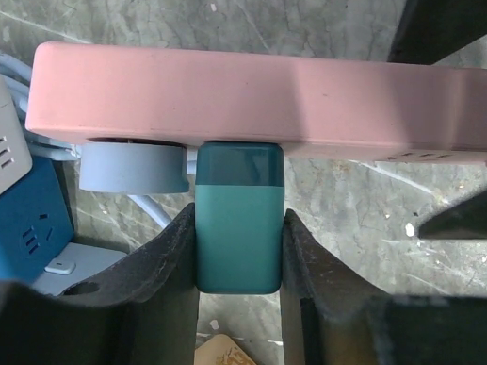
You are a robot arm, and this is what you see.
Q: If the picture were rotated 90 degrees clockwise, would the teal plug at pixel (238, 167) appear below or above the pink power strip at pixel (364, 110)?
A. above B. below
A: A. above
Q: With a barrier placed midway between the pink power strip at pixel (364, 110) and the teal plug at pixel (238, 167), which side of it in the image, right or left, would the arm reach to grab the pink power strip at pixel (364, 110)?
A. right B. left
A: A. right
